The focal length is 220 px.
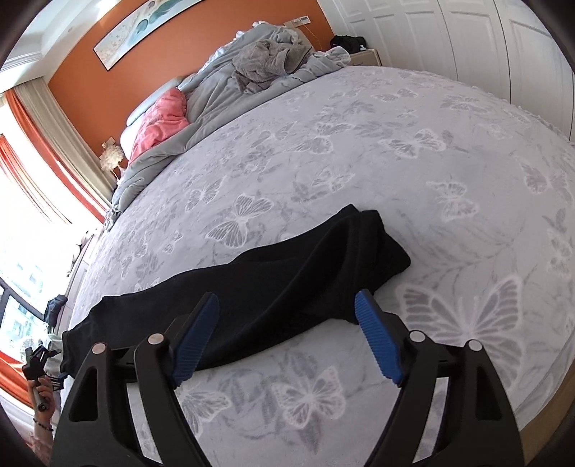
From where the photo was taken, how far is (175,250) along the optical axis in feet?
1.383

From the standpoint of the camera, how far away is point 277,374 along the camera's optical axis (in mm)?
188

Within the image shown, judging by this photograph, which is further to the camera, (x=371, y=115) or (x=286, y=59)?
(x=286, y=59)

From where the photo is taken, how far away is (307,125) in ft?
1.752

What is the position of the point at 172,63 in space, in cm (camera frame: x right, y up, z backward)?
(-101.2, 151.4, -134.0)

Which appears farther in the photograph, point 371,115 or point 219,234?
point 371,115

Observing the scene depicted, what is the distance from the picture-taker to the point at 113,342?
312mm

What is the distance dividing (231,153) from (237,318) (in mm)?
536

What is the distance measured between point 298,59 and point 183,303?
4.007 feet

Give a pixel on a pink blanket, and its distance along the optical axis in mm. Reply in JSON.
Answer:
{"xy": [158, 122], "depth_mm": 1064}

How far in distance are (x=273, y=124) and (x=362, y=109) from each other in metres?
0.304

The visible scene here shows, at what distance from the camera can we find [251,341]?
214mm

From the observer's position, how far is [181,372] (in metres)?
0.061

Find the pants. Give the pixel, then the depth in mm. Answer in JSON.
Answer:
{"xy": [288, 277], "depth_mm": 247}

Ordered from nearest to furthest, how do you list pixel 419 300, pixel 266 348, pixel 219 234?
1. pixel 419 300
2. pixel 266 348
3. pixel 219 234

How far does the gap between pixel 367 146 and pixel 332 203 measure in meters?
0.151

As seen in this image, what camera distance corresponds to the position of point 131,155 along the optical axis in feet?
3.838

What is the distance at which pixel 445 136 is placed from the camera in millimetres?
289

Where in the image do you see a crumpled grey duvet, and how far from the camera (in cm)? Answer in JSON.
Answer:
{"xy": [259, 72], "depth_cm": 98.0}

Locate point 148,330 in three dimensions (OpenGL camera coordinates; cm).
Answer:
(-23.1, -16.5, -29.3)
